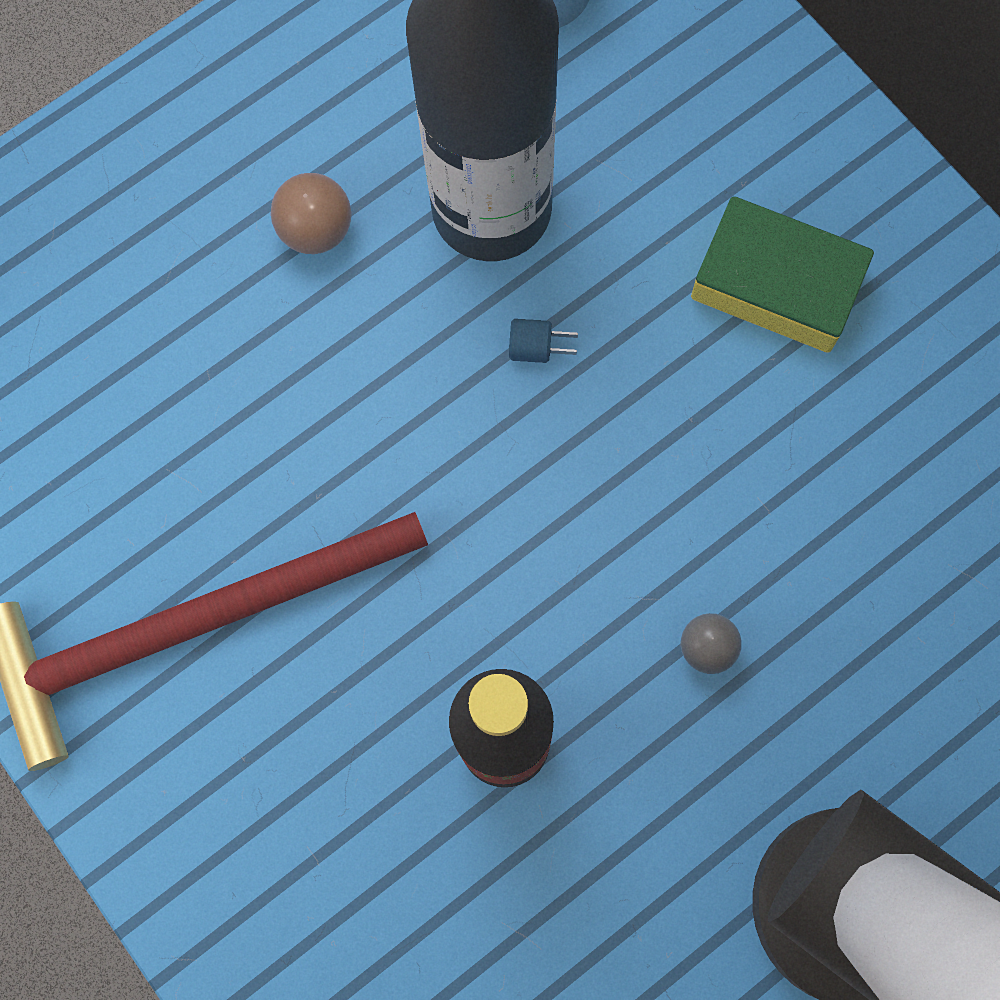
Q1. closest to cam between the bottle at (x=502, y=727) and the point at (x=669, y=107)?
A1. The bottle at (x=502, y=727).

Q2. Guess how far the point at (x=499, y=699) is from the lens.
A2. I'd say 74 centimeters.

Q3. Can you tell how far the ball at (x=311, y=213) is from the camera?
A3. Maybe 100 centimeters.

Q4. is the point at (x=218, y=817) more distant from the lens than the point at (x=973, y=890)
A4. Yes.

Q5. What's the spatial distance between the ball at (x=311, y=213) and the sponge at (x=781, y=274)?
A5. The distance is about 33 centimeters.

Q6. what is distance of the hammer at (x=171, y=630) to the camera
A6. That's 96 centimeters.

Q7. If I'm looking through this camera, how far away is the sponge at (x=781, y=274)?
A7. Approximately 100 centimeters.

